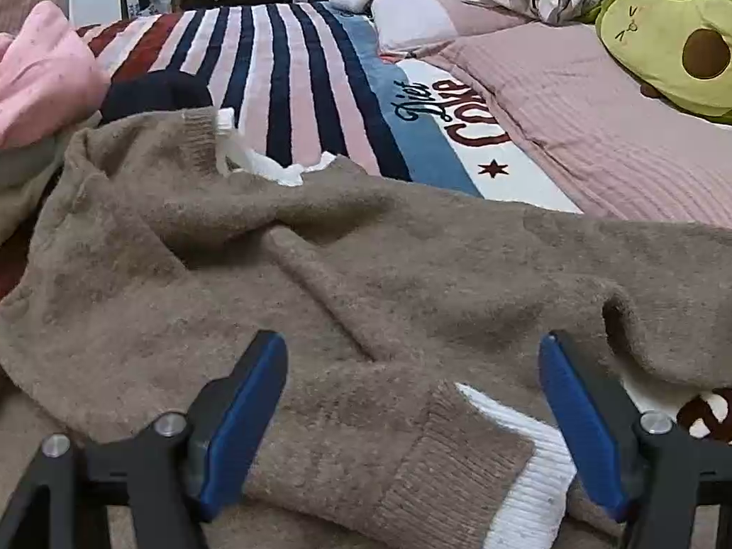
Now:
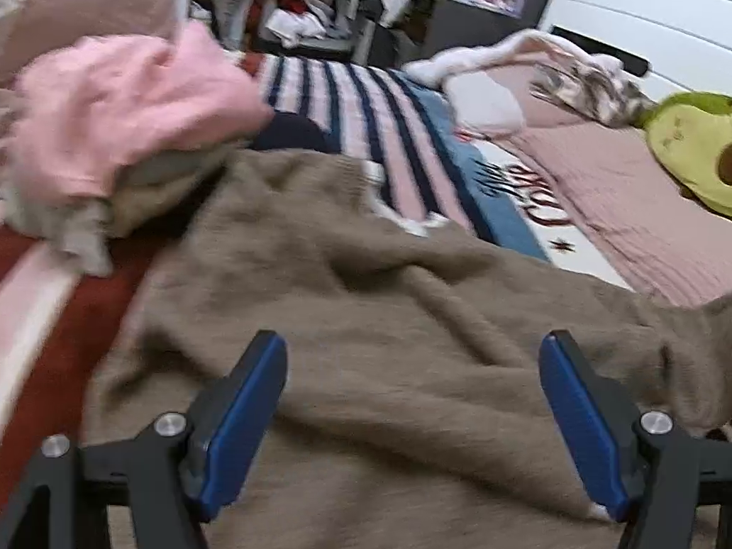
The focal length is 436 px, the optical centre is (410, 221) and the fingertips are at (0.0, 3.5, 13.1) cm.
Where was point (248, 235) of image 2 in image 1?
[81, 226]
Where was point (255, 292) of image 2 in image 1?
[93, 291]
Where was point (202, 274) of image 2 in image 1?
[40, 281]
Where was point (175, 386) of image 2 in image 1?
[23, 411]
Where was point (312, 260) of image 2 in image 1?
[147, 242]
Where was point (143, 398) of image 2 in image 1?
[4, 425]
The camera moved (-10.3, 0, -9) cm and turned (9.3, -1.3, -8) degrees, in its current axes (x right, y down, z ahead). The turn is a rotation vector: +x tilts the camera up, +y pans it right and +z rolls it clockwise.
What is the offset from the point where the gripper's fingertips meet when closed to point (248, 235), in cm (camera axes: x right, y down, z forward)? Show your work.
Same point in image 1: (81, 226)
Lens distortion: too large to triangulate
Depth by eye ≈ 34.8 cm
Right of the camera ≈ -13.6 cm
Down from the camera ≈ 1.1 cm
From the fingertips = (right, down, depth) − fingertips = (-13.6, 1.1, 34.8) − (0.0, 3.5, 13.1) = (-13.6, -2.4, 21.7) cm
Between the fingers? no
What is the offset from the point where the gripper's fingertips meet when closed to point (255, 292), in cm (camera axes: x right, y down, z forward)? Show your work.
Same point in image 1: (93, 291)
Lens distortion: too large to triangulate
Depth by eye ≈ 33.3 cm
Right of the camera ≈ -12.5 cm
Down from the camera ≈ 5.7 cm
From the fingertips = (right, down, depth) − fingertips = (-12.5, 5.7, 33.3) − (0.0, 3.5, 13.1) = (-12.5, 2.2, 20.2) cm
Between the fingers? no
